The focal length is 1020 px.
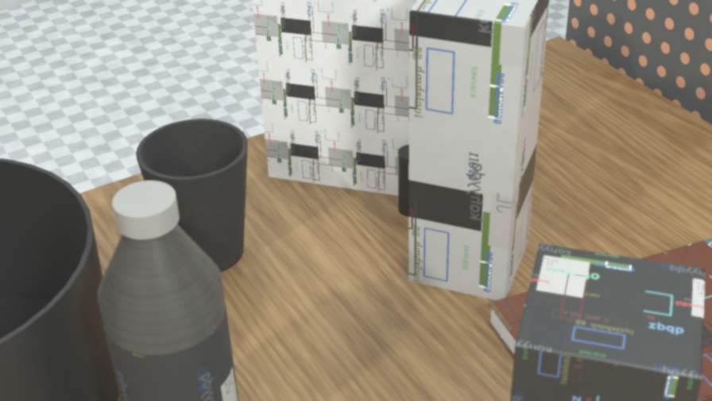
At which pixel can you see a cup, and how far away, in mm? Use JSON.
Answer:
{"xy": [207, 194], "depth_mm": 670}

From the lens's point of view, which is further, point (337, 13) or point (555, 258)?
point (337, 13)

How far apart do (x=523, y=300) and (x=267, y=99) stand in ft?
0.822

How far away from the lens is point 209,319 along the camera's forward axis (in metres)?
0.510

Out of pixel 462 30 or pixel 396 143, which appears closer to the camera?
pixel 462 30

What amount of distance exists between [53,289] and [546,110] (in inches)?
17.38

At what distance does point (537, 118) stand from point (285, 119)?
0.669 feet

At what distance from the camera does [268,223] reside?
2.520 ft

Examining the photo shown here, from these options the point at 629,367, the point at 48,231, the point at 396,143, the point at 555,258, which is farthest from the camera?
the point at 396,143

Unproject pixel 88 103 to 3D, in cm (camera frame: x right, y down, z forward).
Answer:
(-69.3, -25.2, 264.9)

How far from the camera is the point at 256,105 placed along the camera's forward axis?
8.578 feet

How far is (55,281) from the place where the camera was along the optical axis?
26.84 inches

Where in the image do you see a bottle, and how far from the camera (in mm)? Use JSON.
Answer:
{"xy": [164, 305], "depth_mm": 493}

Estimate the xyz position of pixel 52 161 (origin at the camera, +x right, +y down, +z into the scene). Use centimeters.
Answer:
(-72.1, -9.4, 243.1)

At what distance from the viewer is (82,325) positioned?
0.557 m

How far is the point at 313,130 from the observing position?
2.552 feet

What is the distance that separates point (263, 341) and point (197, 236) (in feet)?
0.287

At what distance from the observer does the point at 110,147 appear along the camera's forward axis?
247.2 centimetres

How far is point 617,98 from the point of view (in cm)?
90.2

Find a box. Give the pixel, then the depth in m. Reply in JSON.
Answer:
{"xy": [473, 139], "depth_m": 0.623}
